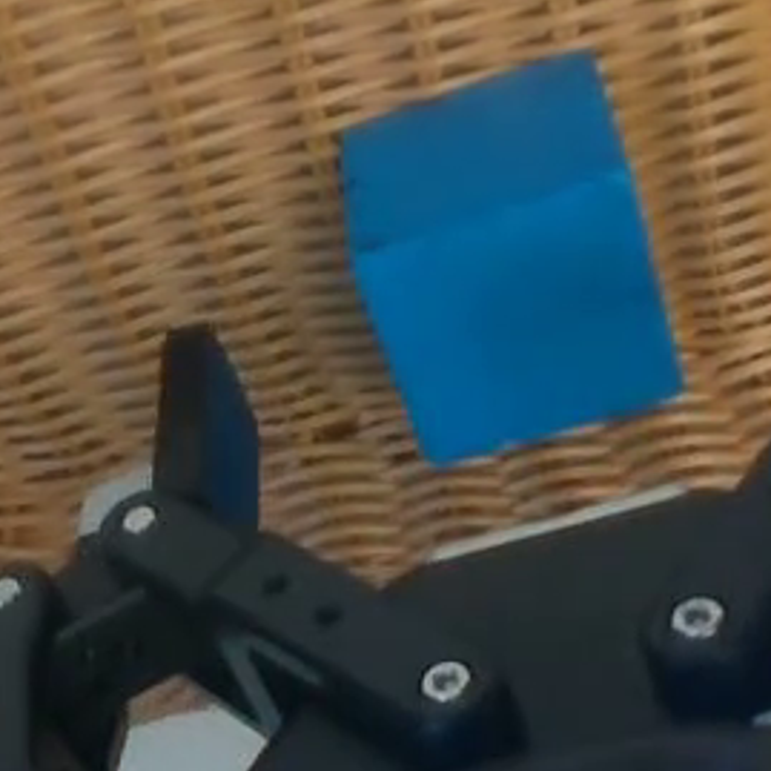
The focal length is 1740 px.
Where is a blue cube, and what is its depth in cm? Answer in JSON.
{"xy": [497, 236], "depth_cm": 29.8}
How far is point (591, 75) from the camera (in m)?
0.319
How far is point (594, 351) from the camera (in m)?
0.312
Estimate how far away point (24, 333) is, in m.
0.367
